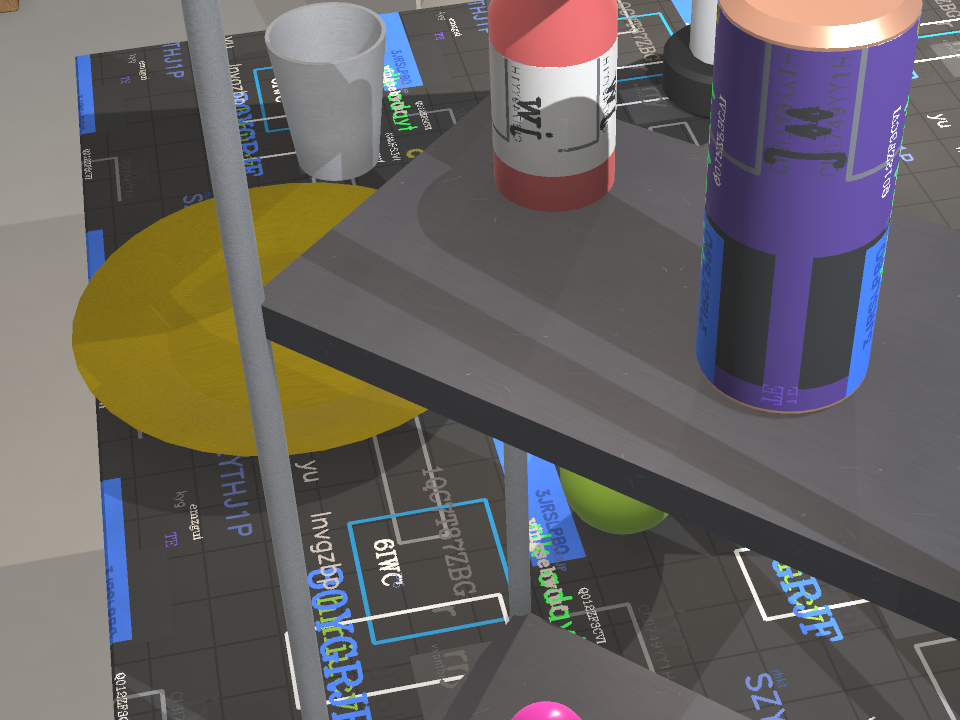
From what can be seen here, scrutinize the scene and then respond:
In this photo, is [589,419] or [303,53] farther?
[303,53]

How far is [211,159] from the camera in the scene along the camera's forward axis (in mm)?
530

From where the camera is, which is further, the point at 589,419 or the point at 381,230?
the point at 381,230

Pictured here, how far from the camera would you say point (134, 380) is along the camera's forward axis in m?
1.018

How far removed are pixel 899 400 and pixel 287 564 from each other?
0.807 feet

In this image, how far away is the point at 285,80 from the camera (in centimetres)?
113.4

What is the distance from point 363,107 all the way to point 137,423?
0.291 metres

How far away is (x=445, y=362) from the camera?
0.545m

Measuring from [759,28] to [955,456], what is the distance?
5.83 inches

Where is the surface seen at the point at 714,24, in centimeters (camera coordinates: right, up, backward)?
(16.3, 23.3, -119.5)

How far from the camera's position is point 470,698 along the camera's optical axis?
831 mm

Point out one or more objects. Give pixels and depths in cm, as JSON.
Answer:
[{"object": "can", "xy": [800, 194], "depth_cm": 46.3}]

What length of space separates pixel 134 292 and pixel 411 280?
540 mm

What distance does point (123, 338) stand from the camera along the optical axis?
104.8 centimetres

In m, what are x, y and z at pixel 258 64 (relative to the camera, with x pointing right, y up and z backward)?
(-0.168, 0.224, -1.304)

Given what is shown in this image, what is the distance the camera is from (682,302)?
56.4 cm

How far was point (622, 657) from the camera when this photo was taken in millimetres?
847

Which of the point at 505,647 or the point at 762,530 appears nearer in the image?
the point at 762,530
